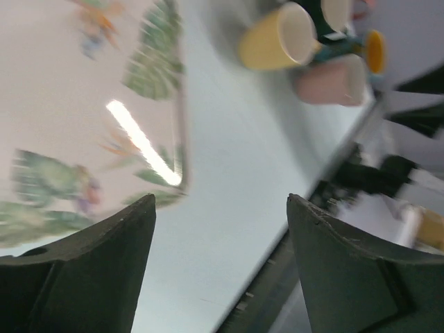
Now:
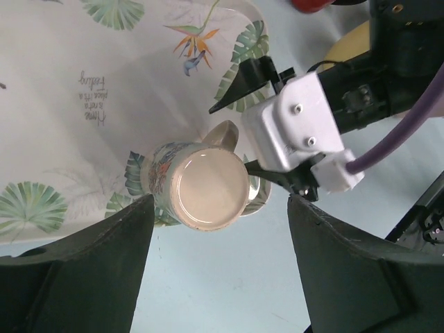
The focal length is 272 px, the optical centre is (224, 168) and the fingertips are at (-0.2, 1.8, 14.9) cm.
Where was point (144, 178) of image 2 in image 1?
[47, 181]
